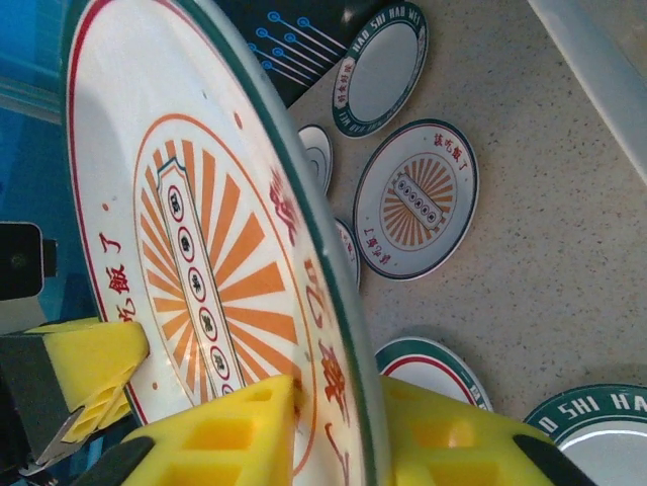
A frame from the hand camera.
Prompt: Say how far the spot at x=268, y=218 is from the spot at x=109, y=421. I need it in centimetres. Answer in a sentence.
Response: I'd say 17.5 cm.

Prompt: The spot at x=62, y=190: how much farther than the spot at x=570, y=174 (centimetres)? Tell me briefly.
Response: 41.5 cm behind.

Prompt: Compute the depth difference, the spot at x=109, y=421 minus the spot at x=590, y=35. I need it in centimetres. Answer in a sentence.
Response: The spot at x=109, y=421 is farther by 4.3 cm.

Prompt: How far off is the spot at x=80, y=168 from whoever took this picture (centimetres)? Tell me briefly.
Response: Looks like 15.8 cm.

